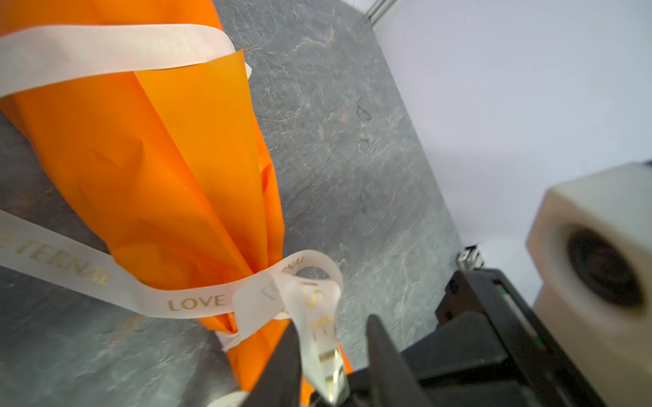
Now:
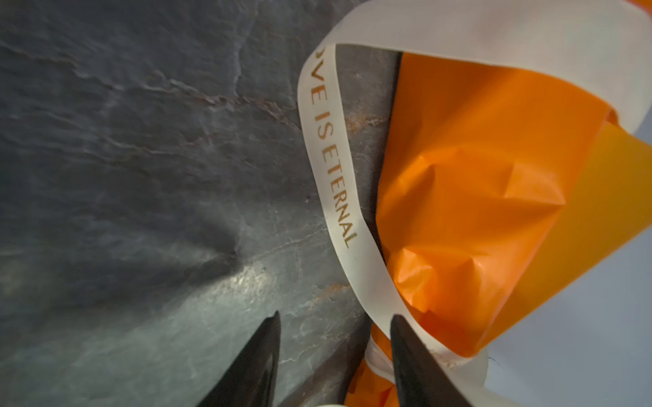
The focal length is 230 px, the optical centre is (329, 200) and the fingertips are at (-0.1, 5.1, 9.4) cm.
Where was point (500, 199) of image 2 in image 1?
[120, 168]
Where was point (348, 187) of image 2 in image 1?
[63, 246]
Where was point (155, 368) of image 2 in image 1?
out of view
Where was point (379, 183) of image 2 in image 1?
[83, 220]
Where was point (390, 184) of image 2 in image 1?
[81, 215]
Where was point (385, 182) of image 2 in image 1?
[81, 217]
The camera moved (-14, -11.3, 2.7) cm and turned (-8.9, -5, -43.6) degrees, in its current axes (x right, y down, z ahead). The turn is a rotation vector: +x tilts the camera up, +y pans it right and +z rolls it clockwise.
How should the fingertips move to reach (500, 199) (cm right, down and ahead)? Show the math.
In image 1: (120, 168)
Lens distortion: small
Corrected for the turn = (120, 168) rotated by (8.9, 5, 43.6) degrees = (229, 4)
Shift in x = 229 - 500 = -271 px
Pixels from centre = 229 - 329 = -100 px
Depth = (focal length × move right - pixels from centre × move ahead) / shift = (230 × (-14) - (-100) × 2.7) / (-271) = (-3220 - (-270)) / (-271) = -2950 / (-271) = 10.9 cm
Right of the camera = (x - centre x) × depth / focal length = (500 - 329) × 10.9 / 230 = 8.1 cm
Down from the camera = (y - centre y) × depth / focal length = (199 - 200) × 10.9 / 230 = 0.0 cm
Offset = (right, down, depth) - fingertips = (8.1, 0.0, 10.9) - (-0.1, 5.1, 9.4) = (8.2, -5.1, 1.5) cm
Between the fingers? no
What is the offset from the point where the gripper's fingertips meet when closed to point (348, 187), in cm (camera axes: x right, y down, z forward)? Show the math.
In image 1: (63, 246)
Lens distortion: small
Corrected for the turn = (63, 246) rotated by (8.9, 5, 43.6) degrees = (145, 31)
Shift in x = 145 - 348 = -203 px
Pixels from centre = 145 - 329 = -184 px
Depth = (focal length × move right - pixels from centre × move ahead) / shift = (230 × (-14) - (-184) × 2.7) / (-203) = (-3220 - (-496.8)) / (-203) = -2723.2 / (-203) = 13.4 cm
Right of the camera = (x - centre x) × depth / focal length = (348 - 329) × 13.4 / 230 = 1.1 cm
Down from the camera = (y - centre y) × depth / focal length = (187 - 200) × 13.4 / 230 = -0.8 cm
Offset = (right, down, depth) - fingertips = (1.1, -0.8, 13.4) - (-0.1, 5.1, 9.4) = (1.2, -5.9, 4.0) cm
Between the fingers? no
